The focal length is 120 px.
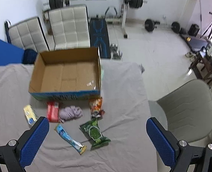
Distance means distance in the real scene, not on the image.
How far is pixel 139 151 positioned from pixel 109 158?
0.142m

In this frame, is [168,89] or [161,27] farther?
[161,27]

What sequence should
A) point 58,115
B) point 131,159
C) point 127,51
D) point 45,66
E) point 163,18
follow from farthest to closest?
point 163,18 → point 127,51 → point 45,66 → point 58,115 → point 131,159

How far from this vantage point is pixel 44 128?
0.345ft

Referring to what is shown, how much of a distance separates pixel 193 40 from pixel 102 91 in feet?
9.447

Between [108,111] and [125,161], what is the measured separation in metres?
0.250

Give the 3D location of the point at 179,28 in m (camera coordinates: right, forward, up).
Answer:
(1.690, 2.039, 1.276)

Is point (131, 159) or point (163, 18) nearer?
point (131, 159)

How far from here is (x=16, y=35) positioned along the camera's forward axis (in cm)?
83.5

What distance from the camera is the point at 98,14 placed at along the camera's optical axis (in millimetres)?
1904

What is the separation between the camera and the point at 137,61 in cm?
165.7

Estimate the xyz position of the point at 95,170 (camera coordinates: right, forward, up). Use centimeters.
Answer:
(-3.9, 39.9, -35.7)

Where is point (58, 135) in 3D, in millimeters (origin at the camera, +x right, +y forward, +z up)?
(-211, 470, -225)

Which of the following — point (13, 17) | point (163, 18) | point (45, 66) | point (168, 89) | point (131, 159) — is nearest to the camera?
point (131, 159)

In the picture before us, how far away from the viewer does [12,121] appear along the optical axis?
0.457m

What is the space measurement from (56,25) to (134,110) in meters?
1.042

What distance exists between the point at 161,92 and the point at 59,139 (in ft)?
4.489

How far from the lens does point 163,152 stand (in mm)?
82

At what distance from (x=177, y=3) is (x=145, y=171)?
110.11 inches

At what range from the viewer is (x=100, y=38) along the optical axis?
64.00 inches

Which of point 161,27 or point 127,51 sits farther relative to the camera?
point 161,27

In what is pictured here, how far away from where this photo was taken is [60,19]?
943 millimetres

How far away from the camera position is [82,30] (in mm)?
1097
